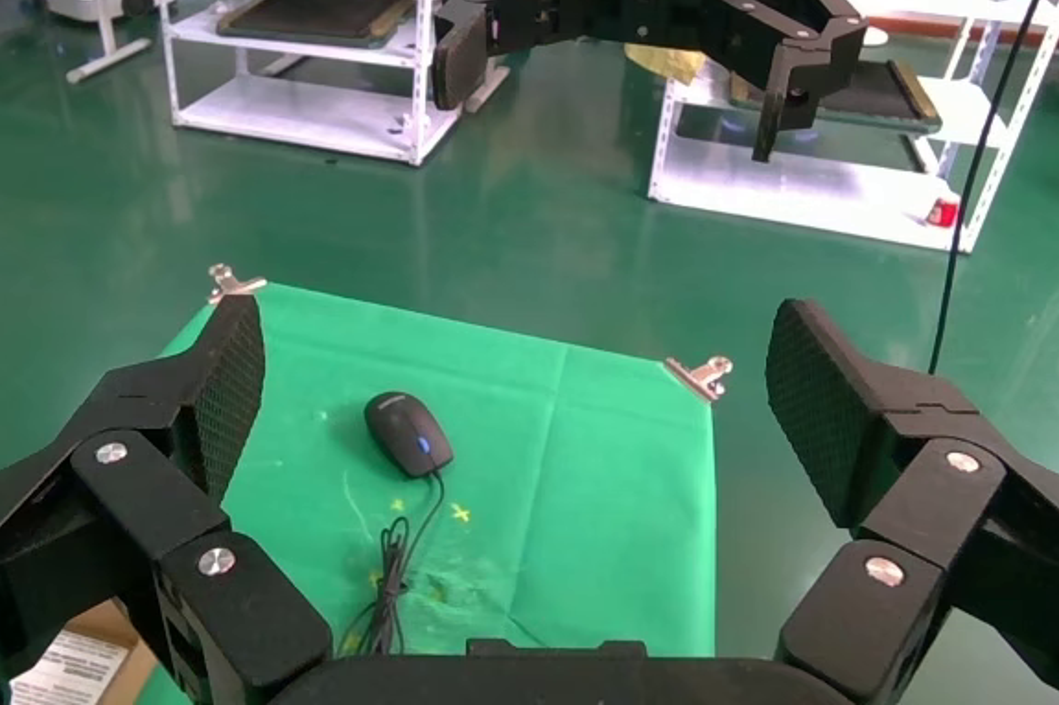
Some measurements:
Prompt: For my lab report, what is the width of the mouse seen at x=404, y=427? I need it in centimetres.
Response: 5.7

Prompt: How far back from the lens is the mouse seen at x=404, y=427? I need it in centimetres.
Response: 78.2

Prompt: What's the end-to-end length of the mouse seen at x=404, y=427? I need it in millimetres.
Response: 95

